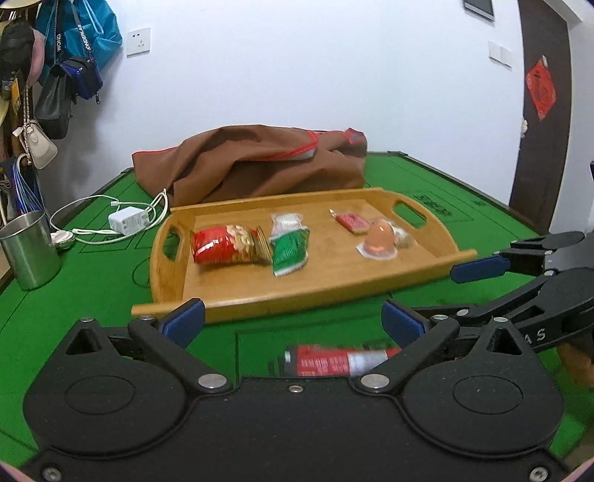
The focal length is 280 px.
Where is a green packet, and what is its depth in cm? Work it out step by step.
Location: (289, 256)
Edge pixels: (273, 253), (306, 250)
Size in the image = √((306 - 273)² + (253 - 250)²) = 33 px
True size ≈ 3.7 cm
Depth = focal length × true size / size in the image = 280 × 3.7 / 33 = 31.4 cm
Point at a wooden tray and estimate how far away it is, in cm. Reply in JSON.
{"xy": [291, 290], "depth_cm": 24.2}
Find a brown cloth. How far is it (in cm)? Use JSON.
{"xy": [234, 161], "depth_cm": 40.6}
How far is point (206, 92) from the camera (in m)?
0.779
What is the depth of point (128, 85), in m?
0.708
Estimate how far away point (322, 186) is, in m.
0.483
